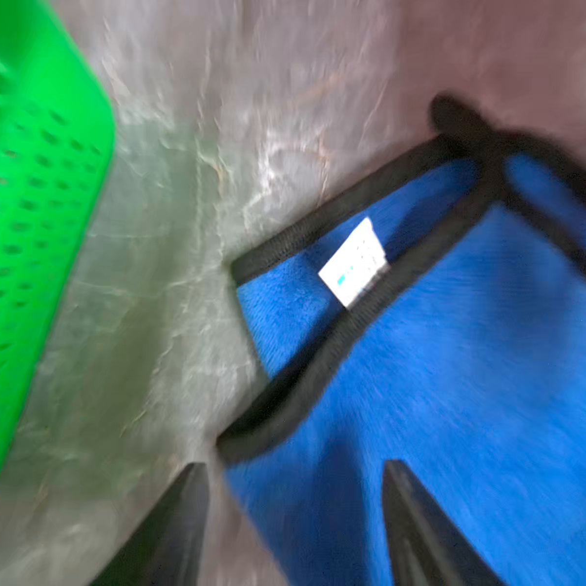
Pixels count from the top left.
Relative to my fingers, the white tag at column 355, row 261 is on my right.
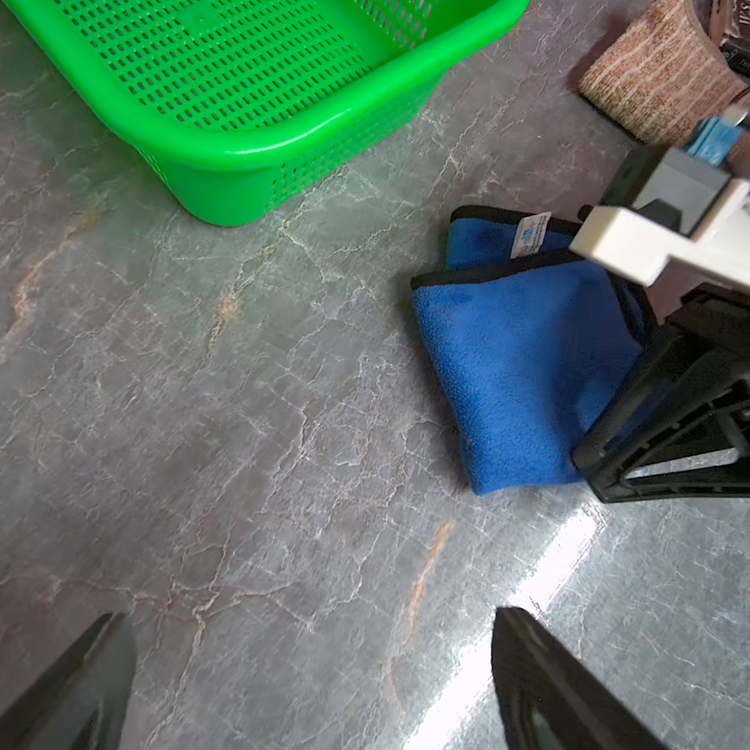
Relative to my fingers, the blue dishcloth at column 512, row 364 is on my right.
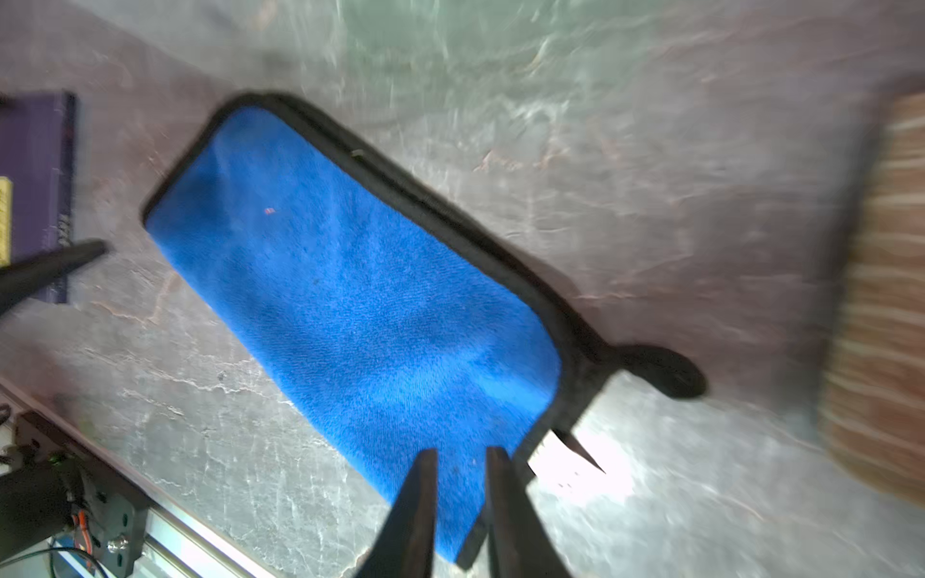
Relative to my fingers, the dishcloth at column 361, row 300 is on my left.
